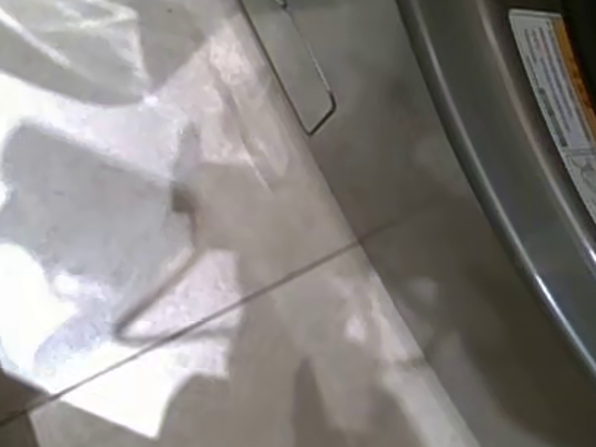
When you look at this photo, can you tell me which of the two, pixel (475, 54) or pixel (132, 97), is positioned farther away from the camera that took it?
pixel (132, 97)
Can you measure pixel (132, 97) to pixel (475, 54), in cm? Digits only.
33.4
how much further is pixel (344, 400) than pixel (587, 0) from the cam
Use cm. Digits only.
33.2
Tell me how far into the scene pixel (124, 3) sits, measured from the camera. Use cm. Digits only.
67.3
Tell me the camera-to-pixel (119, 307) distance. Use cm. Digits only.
66.0
